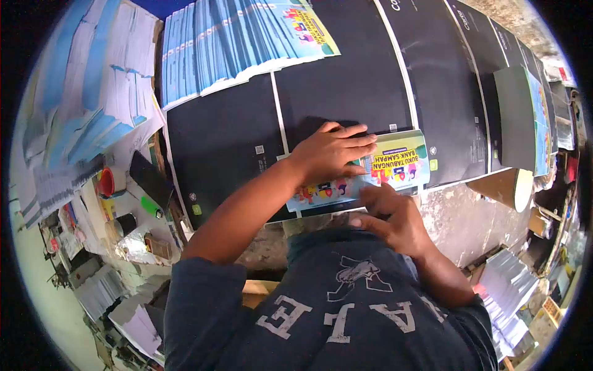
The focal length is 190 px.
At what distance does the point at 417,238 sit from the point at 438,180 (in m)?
0.236

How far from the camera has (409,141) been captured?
0.334 metres

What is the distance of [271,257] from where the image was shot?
4.340 feet

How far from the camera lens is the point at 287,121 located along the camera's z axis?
1.164 ft

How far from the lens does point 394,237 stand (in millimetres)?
232

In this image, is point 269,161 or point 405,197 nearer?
point 405,197

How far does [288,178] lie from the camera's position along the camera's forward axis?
30.0 centimetres

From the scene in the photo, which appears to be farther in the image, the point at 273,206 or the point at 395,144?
the point at 395,144

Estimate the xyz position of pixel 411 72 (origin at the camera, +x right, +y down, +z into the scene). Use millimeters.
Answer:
(243, -252, 309)

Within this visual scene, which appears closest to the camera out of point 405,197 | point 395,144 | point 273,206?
point 405,197

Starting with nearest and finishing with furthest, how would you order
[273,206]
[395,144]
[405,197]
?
[405,197] < [273,206] < [395,144]

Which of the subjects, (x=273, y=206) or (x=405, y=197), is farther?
(x=273, y=206)

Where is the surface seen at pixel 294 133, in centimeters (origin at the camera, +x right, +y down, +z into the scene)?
(-1.2, -10.5, 36.2)

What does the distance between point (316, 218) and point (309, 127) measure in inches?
8.23

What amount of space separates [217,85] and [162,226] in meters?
0.351

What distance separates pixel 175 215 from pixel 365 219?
411 millimetres

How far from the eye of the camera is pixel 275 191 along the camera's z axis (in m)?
0.289

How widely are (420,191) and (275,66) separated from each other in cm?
41.8

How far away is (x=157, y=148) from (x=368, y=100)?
0.475 metres

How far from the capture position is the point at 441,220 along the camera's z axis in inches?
47.81

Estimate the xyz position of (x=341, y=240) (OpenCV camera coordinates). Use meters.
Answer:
(0.093, 0.123, 0.425)

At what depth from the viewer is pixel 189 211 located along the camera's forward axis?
40.8 cm

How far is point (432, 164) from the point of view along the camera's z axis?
0.359 metres
